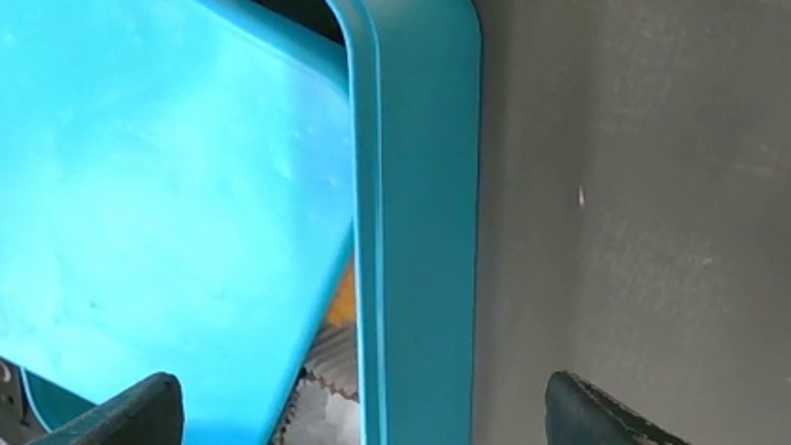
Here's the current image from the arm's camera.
Question: hmm, the blue lid... left of my hand or right?
Answer: left

Question: How much approach distance remains between the fingertips and the blue lid (inches)? Round it.
Answer: 4 inches

